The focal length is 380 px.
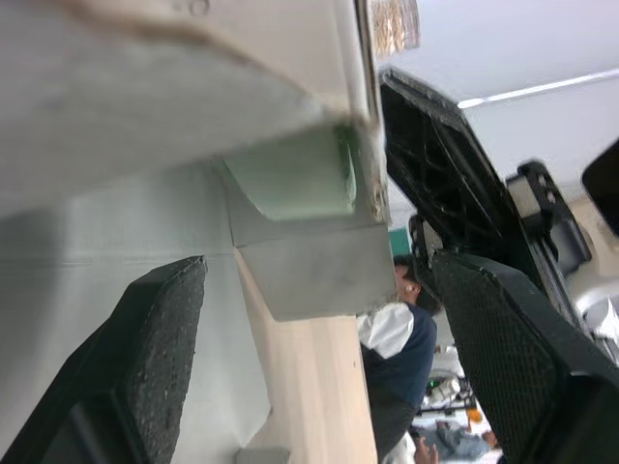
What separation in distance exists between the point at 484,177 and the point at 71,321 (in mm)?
124

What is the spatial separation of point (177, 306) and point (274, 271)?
13.9 centimetres

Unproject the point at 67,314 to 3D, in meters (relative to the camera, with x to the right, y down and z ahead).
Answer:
(-0.061, 0.021, 0.094)

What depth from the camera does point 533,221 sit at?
5.05 inches

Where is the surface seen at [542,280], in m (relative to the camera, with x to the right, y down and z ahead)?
(0.075, 0.016, 0.122)

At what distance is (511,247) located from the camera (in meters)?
0.130

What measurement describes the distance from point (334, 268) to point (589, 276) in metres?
0.115

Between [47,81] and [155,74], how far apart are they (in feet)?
0.057

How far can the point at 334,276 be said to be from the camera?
215 mm

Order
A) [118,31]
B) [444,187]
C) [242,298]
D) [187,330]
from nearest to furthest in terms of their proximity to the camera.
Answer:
[118,31] < [187,330] < [444,187] < [242,298]

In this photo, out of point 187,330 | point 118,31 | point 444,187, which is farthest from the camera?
point 444,187

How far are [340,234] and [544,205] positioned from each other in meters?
0.093

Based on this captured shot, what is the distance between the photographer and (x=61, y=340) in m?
0.091

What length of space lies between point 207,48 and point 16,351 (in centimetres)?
7.5

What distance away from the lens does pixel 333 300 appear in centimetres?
22.6

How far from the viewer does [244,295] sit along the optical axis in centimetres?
20.5

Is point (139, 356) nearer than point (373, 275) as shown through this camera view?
Yes

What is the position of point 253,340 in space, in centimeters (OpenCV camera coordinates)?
(-3.1, 6.0, 20.8)

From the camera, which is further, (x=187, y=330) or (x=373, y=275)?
(x=373, y=275)

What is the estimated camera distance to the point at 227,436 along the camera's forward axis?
0.166 meters

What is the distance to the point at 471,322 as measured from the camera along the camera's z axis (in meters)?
0.081

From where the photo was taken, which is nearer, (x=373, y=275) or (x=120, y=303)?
(x=120, y=303)

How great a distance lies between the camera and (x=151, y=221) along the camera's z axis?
133 mm
